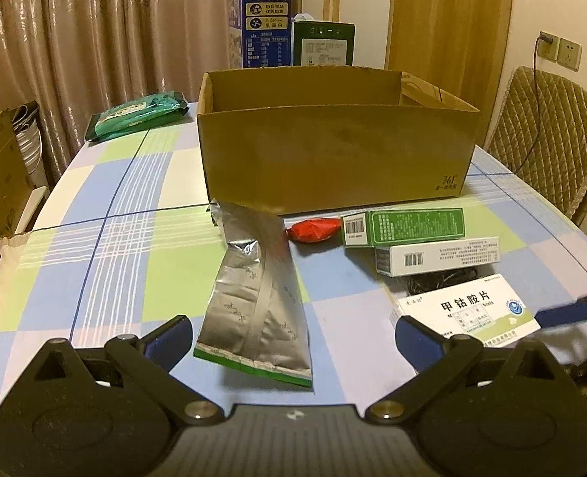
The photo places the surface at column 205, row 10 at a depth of 106.7cm.
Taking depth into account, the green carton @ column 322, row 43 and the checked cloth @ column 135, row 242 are 47.0cm apart.
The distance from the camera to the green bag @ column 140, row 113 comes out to 53.6cm.
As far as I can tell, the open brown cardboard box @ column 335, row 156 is 31.7cm from the camera.
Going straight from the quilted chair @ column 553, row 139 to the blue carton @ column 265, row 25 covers 84.1cm.
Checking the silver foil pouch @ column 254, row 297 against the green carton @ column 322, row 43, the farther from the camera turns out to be the green carton.
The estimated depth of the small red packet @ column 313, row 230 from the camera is 30.2cm.
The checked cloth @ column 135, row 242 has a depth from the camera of 31.5cm.
